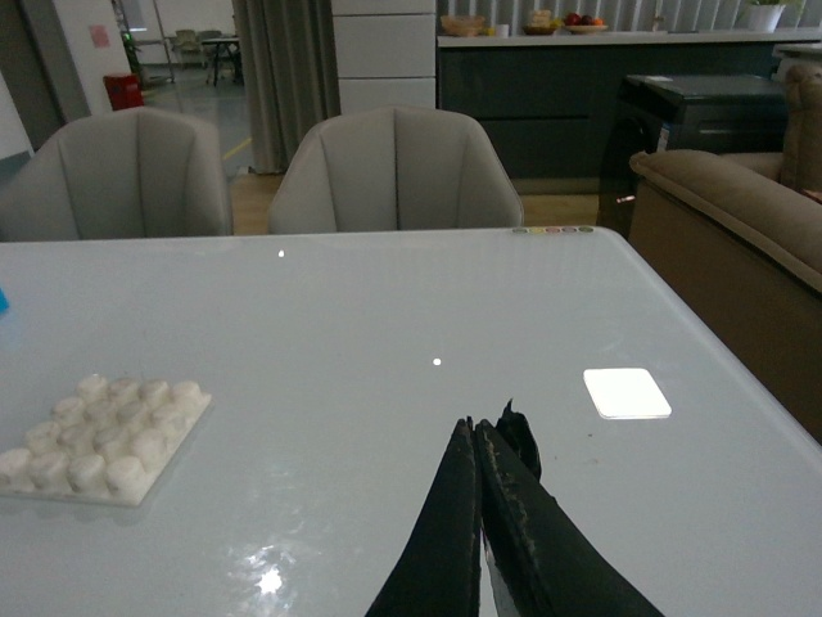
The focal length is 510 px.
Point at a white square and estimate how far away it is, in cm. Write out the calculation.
Location: (623, 392)
Edge pixels: (590, 393), (662, 393)
Size in the image = 662 − 590 = 72 px
Actual size ≈ 7.2 cm
Depth = focal length × actual size ÷ size in the image = 510 × 7.2 ÷ 72 = 51.0 cm
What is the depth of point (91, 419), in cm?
44.0
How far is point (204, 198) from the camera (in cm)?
94.7
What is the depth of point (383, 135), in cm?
99.8
